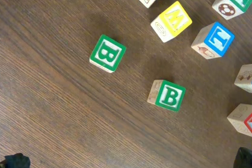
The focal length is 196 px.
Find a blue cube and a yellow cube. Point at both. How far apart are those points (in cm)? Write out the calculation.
Blue cube: at (214, 39), depth ≈ 22.5 cm
Yellow cube: at (172, 20), depth ≈ 21.6 cm
Gap across the image ≈ 5.4 cm
Depth gap = 22.5 - 21.6 = 0.9 cm
Distance = sqrt(gap across the image^2 + depth gap^2) = sqrt(5.4^2 + 0.9^2) = 5.5 cm
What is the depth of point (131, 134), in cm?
24.7
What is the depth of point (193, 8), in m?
0.251
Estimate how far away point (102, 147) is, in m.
0.241
